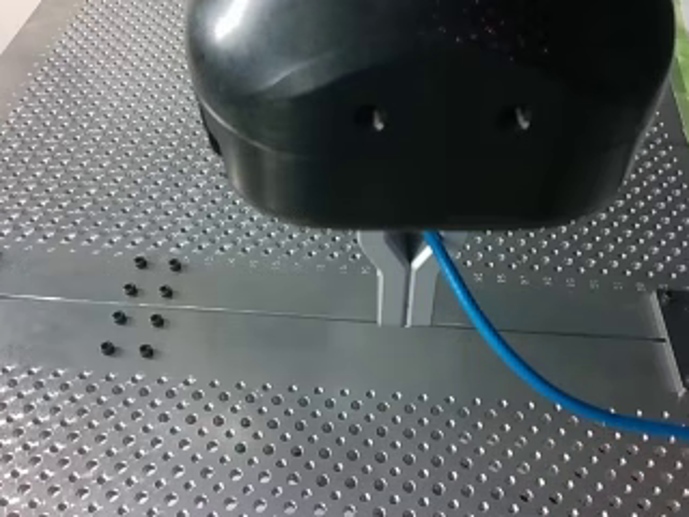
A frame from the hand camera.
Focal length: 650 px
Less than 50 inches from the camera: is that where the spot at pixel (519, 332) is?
yes

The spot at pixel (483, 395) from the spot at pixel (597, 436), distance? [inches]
The straight-line distance between the spot at pixel (483, 395) and the spot at pixel (597, 436) is 3.4 inches.

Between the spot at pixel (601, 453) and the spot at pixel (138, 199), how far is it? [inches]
The spot at pixel (138, 199) and the spot at pixel (601, 453) are 18.2 inches apart.

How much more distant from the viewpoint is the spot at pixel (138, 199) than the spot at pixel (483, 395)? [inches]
Along the optical axis, the spot at pixel (138, 199) is offset behind the spot at pixel (483, 395) by 5.6 inches.

